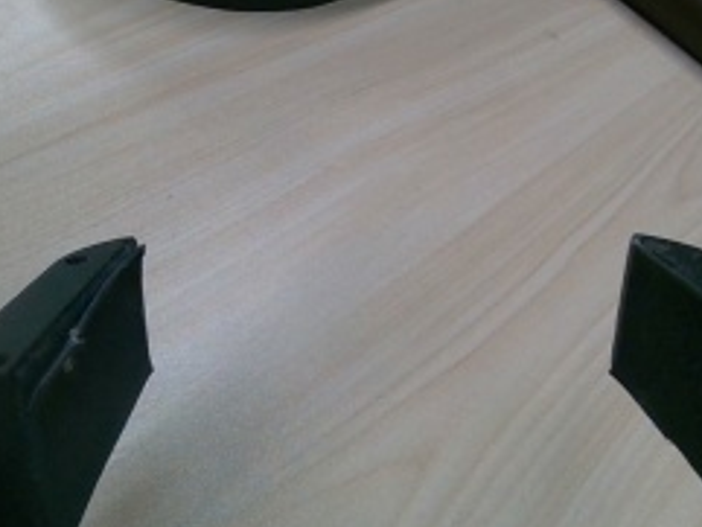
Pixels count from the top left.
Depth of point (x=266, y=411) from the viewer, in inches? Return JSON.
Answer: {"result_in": 5.6}
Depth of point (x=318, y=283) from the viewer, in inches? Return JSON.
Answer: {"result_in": 6.4}
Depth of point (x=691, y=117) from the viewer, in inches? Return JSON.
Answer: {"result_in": 9.9}
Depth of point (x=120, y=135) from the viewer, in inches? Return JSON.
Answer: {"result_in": 6.6}
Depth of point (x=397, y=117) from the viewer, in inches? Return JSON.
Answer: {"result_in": 8.0}
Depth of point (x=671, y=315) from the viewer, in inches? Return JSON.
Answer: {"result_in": 3.4}
